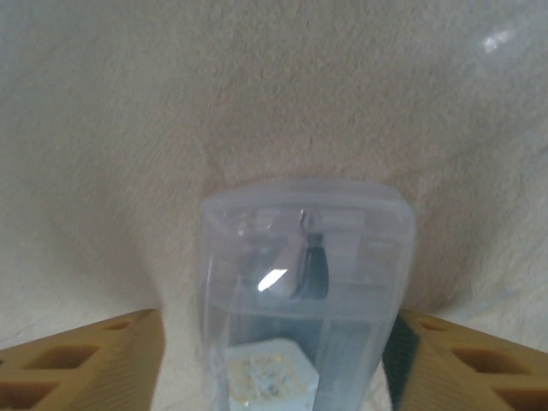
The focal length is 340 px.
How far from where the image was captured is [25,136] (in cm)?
6.7

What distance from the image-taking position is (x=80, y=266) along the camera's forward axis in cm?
8.8

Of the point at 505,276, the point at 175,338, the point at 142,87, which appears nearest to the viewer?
the point at 142,87

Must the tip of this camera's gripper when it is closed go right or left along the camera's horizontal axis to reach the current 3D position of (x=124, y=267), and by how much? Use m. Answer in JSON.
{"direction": "left", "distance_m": 0.039}

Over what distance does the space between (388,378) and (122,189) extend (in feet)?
0.270

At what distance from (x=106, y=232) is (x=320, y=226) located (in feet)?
0.168

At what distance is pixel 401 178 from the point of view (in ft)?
0.227

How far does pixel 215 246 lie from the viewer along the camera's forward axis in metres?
0.074

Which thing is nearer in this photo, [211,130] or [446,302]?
[211,130]

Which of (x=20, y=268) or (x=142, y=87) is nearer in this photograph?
(x=142, y=87)

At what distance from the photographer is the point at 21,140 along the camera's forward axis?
68 mm

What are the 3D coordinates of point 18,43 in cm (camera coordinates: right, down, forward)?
(-4.3, -2.7, 5.7)

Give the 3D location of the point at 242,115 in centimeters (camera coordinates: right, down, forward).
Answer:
(-0.5, -1.6, 6.3)

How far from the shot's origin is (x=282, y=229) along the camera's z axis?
6.9cm

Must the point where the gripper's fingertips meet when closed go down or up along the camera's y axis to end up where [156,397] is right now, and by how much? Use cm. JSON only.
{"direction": "down", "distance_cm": 4.1}

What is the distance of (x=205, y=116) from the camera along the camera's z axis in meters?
0.063

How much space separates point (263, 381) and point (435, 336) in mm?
42

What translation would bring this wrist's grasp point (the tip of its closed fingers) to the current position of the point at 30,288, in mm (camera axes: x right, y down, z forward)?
(-69, -10, 0)

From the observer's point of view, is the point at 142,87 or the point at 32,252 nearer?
the point at 142,87

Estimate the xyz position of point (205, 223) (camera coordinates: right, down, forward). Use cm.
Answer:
(-1.5, 0.5, 7.7)

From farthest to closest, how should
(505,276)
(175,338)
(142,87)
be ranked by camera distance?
(175,338), (505,276), (142,87)

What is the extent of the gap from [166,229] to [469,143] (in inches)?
2.64

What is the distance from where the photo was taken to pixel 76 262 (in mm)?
87

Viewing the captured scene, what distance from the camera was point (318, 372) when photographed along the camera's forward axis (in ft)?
0.270

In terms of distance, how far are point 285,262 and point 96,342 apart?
0.044 m

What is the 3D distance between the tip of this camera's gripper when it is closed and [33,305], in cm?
7.1

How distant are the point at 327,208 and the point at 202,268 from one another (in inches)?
1.34
